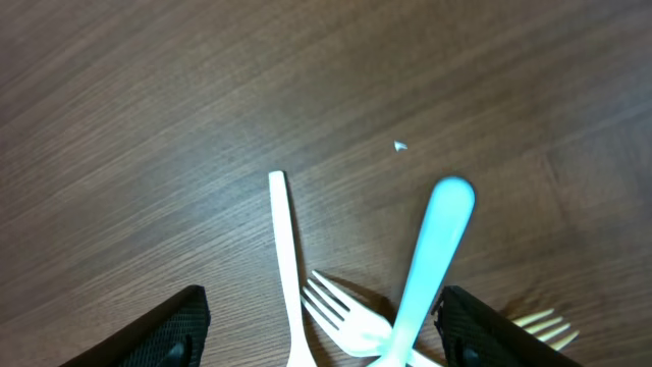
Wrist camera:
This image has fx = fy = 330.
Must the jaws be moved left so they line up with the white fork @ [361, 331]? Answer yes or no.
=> No
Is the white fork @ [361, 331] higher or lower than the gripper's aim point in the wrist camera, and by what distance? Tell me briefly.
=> 7.8 cm down.
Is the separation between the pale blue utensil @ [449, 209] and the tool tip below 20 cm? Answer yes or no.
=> Yes
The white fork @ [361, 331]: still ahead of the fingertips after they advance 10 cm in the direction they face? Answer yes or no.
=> No
